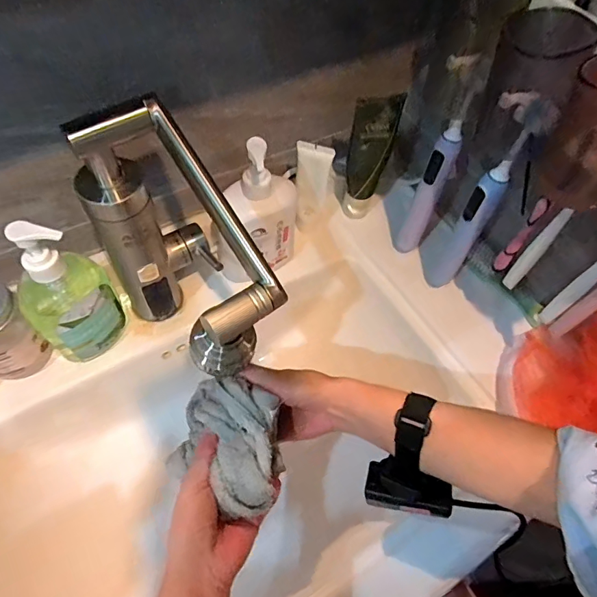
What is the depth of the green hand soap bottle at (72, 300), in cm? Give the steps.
Opposite edges: (4, 229), (117, 342)
Physical size ≈ 15.4 cm
Size in pixels = √((117 - 4)² + (342 - 229)²) = 160 px
Focal length ≈ 430 px
Distance from the camera = focal length × physical size / size in pixels = 430 × 15.4 / 160 = 41.4 cm
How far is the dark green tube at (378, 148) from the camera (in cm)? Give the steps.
Opposite edges: (382, 96), (350, 218)
Physical size ≈ 15.8 cm
Size in pixels = √((382 - 350)² + (218 - 96)²) = 126 px
Distance from the camera = focal length × physical size / size in pixels = 430 × 15.8 / 126 = 53.9 cm
